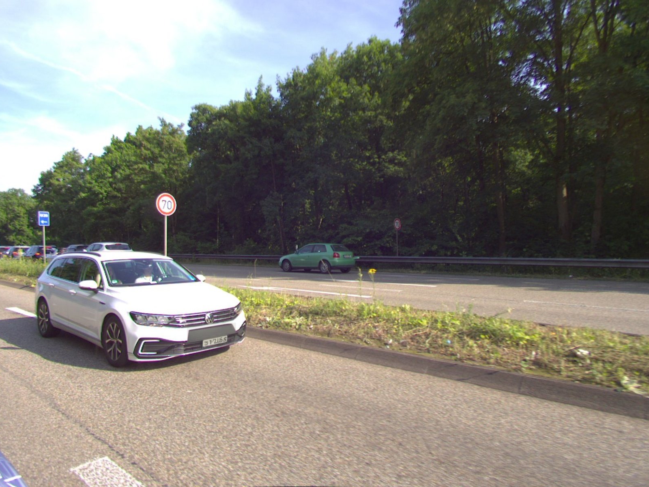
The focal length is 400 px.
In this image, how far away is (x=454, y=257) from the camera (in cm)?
2235

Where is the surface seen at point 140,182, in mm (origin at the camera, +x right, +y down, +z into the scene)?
(-20379, -6640, 43813)

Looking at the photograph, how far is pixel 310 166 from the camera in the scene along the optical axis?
2660 centimetres

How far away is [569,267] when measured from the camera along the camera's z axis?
1593 centimetres

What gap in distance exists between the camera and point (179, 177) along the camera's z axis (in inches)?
1893

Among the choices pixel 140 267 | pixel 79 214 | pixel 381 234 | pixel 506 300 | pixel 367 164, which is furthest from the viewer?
pixel 79 214

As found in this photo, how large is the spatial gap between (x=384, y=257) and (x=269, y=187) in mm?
12827

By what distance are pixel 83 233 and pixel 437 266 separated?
177 feet

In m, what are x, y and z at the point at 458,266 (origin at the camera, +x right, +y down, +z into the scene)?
(6.57, 1.10, 20.27)

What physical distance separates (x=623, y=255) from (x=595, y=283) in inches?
210

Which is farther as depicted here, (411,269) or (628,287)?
(411,269)

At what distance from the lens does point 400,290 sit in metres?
11.2

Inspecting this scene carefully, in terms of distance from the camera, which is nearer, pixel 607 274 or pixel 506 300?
pixel 506 300

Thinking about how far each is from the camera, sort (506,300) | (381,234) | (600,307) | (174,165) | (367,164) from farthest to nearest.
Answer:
(174,165) → (367,164) → (381,234) → (506,300) → (600,307)

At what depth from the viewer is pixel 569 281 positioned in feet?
47.0

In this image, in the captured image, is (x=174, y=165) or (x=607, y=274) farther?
(x=174, y=165)

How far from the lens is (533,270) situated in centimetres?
1921

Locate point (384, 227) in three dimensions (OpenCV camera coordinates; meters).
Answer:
(3.55, -0.95, 24.28)

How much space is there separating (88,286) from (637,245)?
20601 mm

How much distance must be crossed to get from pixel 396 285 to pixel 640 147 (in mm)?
9667

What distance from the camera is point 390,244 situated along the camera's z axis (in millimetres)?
23634

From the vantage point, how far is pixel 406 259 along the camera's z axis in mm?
20306

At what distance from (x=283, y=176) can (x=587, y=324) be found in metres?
28.2
